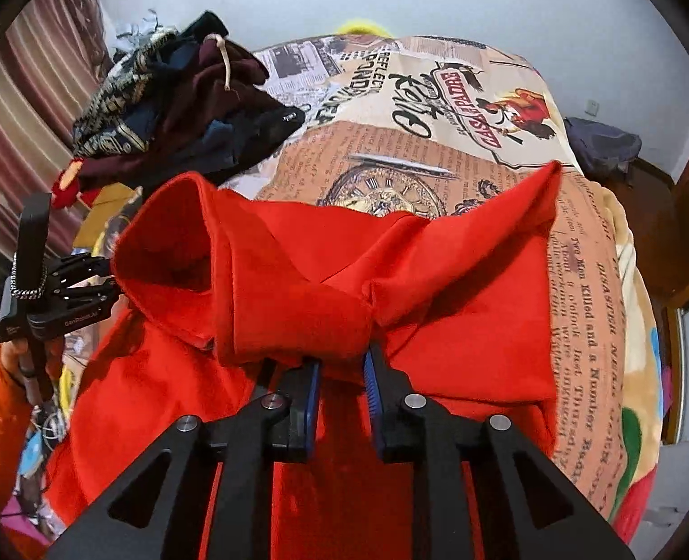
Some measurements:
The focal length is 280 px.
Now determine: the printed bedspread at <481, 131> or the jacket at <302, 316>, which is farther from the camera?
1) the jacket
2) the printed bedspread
2
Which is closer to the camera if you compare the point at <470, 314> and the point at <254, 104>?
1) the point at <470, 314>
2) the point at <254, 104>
1
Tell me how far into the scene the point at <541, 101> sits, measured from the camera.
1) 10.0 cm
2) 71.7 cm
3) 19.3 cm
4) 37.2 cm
4
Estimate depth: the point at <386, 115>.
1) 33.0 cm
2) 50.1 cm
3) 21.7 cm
1
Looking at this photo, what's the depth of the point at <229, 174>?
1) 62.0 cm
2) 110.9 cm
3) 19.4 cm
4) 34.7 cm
4
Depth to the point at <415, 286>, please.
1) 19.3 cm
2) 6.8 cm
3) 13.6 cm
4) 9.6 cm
3
